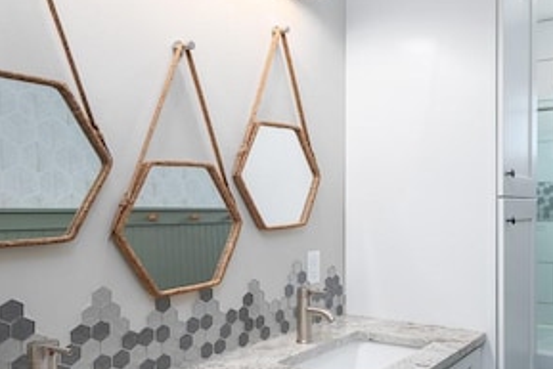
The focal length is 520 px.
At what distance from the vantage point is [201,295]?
4.92 feet

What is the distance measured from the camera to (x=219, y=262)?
1541mm

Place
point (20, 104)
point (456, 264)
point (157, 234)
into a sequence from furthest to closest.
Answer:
point (456, 264) > point (157, 234) > point (20, 104)

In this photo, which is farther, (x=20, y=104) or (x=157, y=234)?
(x=157, y=234)

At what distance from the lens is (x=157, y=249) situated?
140cm

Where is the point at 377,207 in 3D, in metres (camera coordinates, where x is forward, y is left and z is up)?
(1.91, -0.39, -0.09)

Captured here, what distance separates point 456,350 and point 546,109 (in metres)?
2.16

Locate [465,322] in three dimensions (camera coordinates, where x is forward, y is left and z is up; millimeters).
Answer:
(1660, -656, -476)

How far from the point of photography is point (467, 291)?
5.45 ft

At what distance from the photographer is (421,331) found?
1.67 metres

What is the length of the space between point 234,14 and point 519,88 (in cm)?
101

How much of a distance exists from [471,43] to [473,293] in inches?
33.6

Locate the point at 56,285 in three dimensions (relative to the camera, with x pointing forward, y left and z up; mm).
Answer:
(1222, 456, -224)

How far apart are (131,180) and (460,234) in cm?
104

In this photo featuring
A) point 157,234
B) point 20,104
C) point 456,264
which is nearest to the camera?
point 20,104

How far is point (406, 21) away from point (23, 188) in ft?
4.37

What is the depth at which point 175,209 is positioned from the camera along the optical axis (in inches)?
56.9

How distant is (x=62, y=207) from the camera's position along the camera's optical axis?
123 centimetres

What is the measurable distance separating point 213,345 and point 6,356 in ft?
1.73

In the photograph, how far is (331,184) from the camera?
1965 millimetres

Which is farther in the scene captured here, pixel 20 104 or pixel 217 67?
pixel 217 67

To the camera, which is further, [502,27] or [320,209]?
[320,209]

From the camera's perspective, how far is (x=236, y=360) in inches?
58.1
